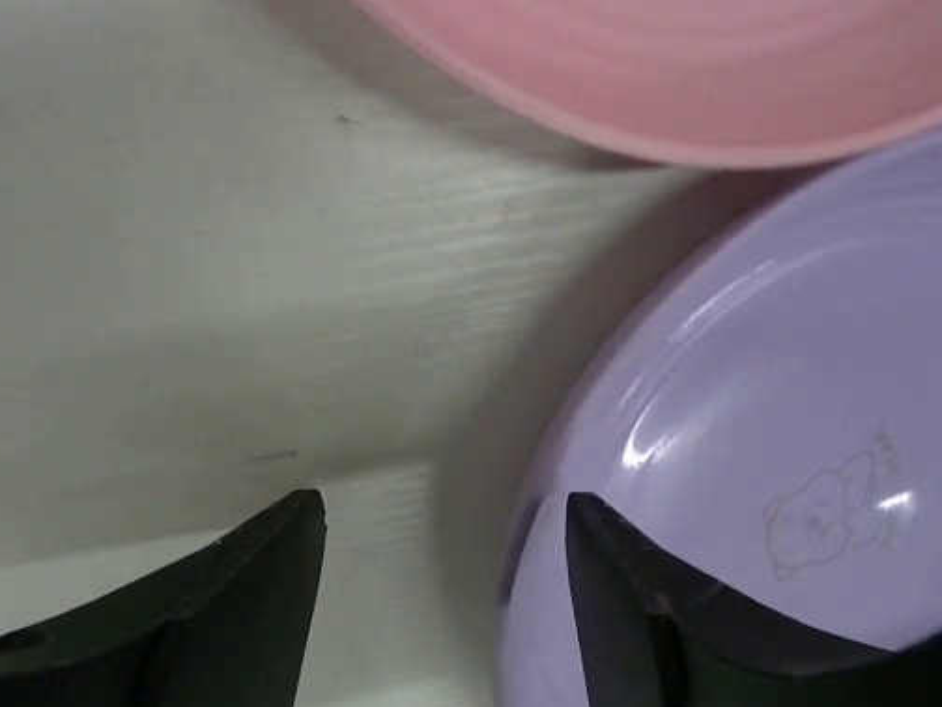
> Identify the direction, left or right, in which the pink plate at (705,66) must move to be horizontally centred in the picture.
left
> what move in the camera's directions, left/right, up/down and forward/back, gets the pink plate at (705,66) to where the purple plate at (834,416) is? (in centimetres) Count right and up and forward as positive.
[4.7, -5.8, 5.2]
